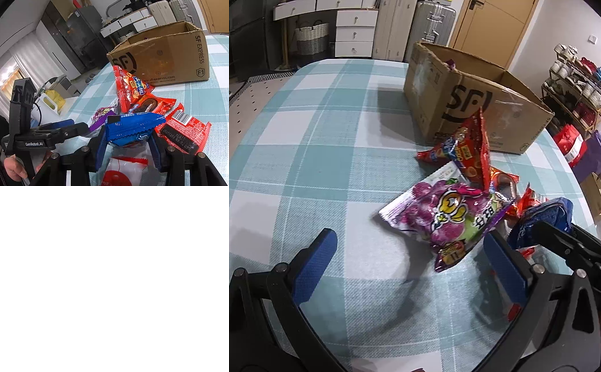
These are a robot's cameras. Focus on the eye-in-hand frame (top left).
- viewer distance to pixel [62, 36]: 249 cm
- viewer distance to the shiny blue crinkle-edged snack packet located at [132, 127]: 10 cm
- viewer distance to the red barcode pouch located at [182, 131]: 11 cm
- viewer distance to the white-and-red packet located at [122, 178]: 11 cm
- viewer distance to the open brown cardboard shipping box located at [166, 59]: 19 cm
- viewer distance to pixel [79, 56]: 285 cm
